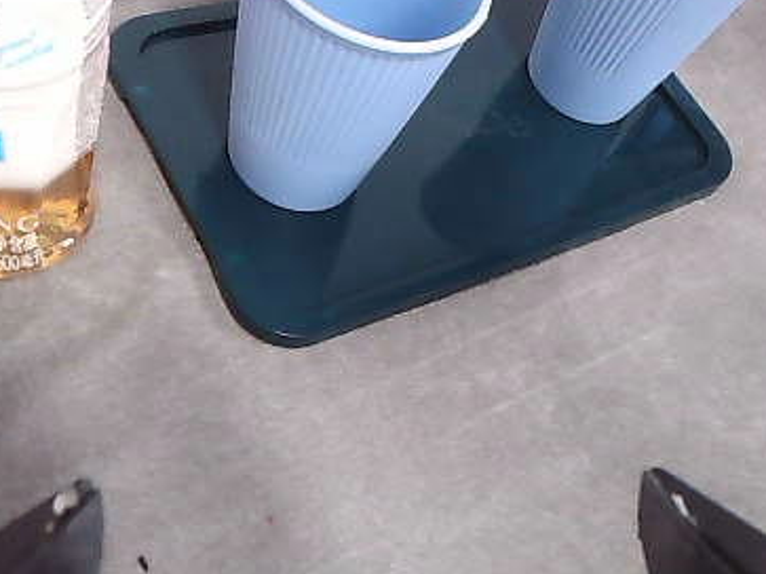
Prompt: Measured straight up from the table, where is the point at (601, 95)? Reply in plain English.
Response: Its height is 1.0 in.

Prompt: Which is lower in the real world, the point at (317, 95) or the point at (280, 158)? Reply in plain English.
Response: The point at (280, 158) is lower.

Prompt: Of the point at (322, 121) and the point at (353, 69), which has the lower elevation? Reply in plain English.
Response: The point at (322, 121) is lower.

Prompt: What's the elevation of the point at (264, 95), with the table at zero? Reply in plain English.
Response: Its height is 2.4 in.

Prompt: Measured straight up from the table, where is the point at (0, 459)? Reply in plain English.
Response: Its height is 0.0 in.

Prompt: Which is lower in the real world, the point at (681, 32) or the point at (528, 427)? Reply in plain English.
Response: The point at (528, 427) is lower.

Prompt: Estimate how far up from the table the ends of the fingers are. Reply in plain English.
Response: I'd estimate 7.7 in.

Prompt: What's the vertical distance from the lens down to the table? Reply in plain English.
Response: It's 12.3 in up.

